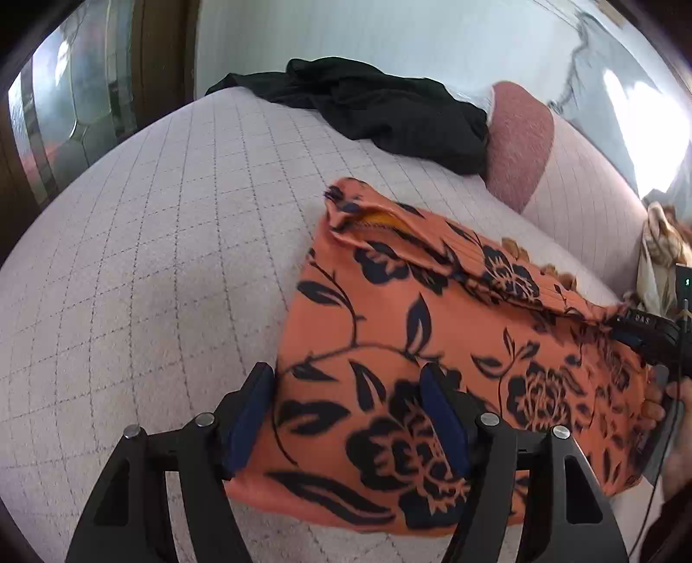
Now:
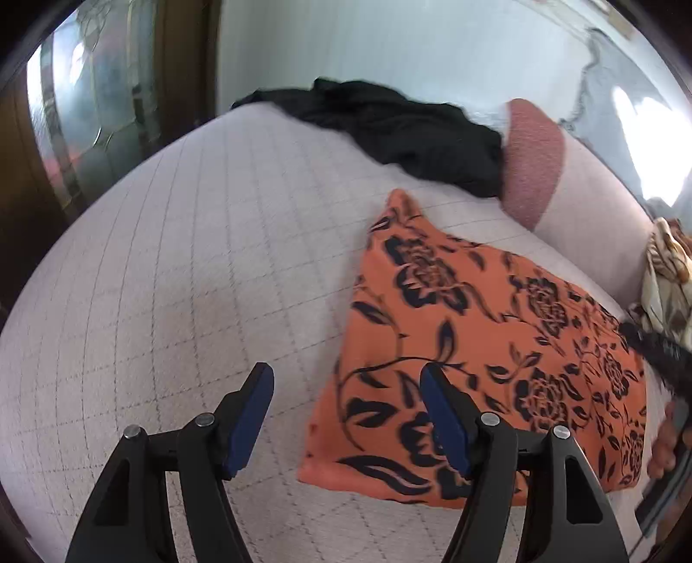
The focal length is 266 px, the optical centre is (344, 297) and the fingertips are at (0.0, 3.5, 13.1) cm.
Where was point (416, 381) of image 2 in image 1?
[377, 376]
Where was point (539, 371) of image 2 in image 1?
[536, 365]
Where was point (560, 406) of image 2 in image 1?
[562, 405]
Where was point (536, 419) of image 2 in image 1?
[534, 423]
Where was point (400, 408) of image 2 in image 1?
[353, 411]
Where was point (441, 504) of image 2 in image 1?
[410, 533]
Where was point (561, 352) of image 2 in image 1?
[560, 342]
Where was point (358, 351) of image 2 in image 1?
[300, 338]
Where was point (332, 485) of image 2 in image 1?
[262, 505]
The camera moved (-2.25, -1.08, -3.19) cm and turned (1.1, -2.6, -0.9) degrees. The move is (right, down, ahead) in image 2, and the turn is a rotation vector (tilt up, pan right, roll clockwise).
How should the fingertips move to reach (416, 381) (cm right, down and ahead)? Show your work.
In image 1: (377, 376)
Lens distortion: too large to triangulate
Estimated depth ≈ 14.7 cm
Right of the camera ≈ 4.2 cm
Down from the camera ≈ 5.0 cm
Offset = (right, down, depth) - fingertips = (4.2, 5.0, 14.7) - (0.0, 3.5, 13.1) = (4.2, 1.5, 1.6) cm
Between the fingers? no
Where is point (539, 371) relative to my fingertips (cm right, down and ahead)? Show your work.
In image 1: (536, 365)
Lens distortion: too large to triangulate
Estimated depth ≈ 18.0 cm
Right of the camera ≈ 17.0 cm
Down from the camera ≈ 6.4 cm
Offset = (right, down, depth) - fingertips = (17.0, 6.4, 18.0) - (0.0, 3.5, 13.1) = (17.0, 2.9, 4.9) cm
Between the fingers? no
